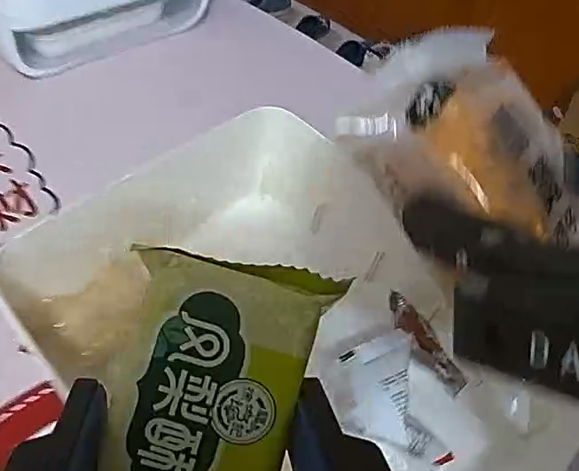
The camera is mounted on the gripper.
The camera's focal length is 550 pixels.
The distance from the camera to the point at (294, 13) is 83.7 inches.
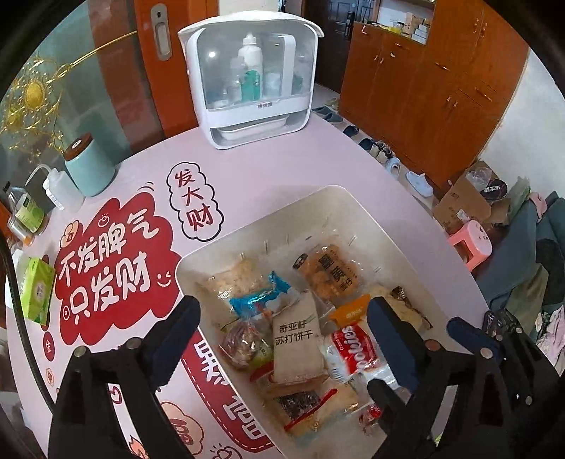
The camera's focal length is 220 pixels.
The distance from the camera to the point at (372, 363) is 7.1 inches.
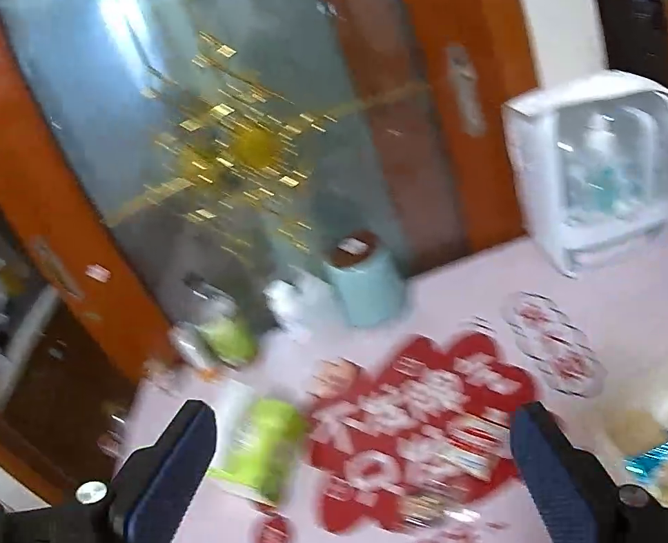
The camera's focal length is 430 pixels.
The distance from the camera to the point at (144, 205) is 26.4 inches.
